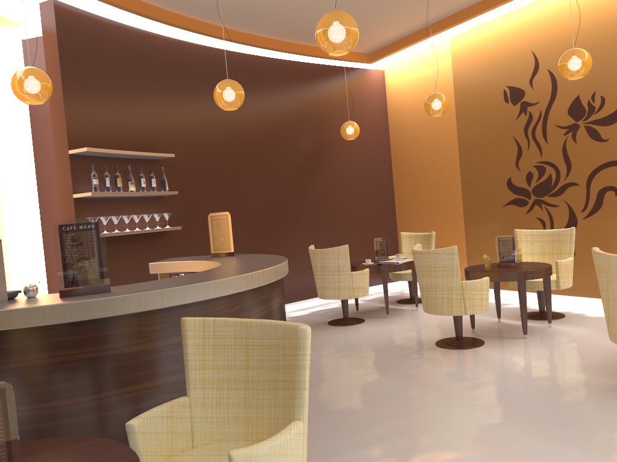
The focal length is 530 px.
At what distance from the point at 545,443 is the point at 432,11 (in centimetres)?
590

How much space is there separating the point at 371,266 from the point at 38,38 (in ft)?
16.1

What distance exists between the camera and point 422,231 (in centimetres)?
889

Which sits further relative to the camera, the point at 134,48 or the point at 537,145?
the point at 537,145

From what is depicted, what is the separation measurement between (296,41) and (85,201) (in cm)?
410

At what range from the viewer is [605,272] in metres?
3.63

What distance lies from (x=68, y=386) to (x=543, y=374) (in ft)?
11.3

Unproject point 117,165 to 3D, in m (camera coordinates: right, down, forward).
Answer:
(-2.14, -0.74, 5.97)

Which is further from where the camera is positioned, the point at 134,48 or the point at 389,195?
the point at 389,195

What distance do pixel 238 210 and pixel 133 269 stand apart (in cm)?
188

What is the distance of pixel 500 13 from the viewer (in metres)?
7.15

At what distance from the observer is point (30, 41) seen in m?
6.37

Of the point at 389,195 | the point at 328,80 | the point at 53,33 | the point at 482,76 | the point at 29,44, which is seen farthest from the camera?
the point at 389,195

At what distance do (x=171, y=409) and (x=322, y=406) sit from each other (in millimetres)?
1887

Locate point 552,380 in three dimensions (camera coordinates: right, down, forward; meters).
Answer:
(1.86, 1.14, 4.08)

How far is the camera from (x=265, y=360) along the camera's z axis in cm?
233

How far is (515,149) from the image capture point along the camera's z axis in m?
7.25

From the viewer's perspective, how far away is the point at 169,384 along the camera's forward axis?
114 inches

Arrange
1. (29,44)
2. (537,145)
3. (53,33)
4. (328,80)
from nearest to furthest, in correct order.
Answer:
(53,33)
(29,44)
(537,145)
(328,80)

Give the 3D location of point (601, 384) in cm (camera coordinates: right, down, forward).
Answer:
(214, 113, 391)

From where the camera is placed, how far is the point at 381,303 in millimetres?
7947

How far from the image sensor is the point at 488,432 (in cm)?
328

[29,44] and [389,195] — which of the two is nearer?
[29,44]
